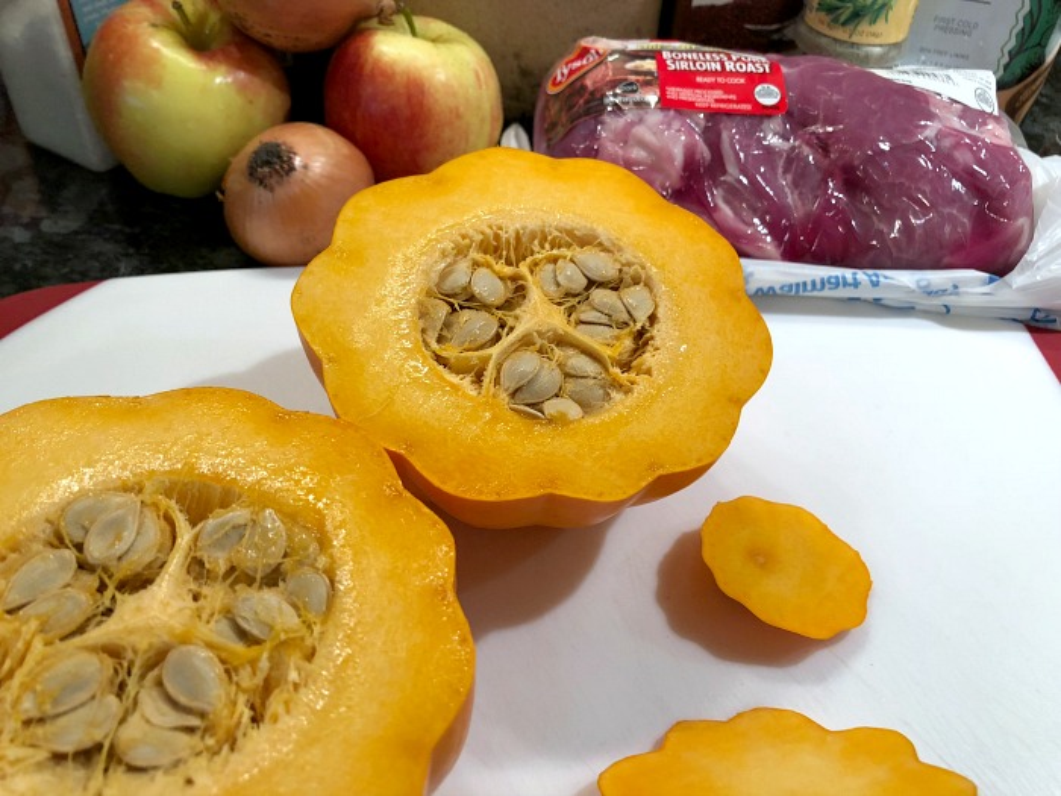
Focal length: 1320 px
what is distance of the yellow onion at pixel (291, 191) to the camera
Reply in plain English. Close to 20.0 in.
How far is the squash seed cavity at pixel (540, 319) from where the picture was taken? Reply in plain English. I'd say 16.8 in.
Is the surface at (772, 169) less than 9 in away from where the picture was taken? No.
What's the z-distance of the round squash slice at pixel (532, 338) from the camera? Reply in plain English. That's 16.8 in.
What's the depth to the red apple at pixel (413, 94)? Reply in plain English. The depth is 21.0 in.
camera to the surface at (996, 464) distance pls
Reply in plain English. The surface at (996, 464) sits about 18.6 in away.
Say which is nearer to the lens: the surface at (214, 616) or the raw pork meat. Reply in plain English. Closer: the surface at (214, 616)
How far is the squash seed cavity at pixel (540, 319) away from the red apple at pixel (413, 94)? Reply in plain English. Looks like 6.0 in.
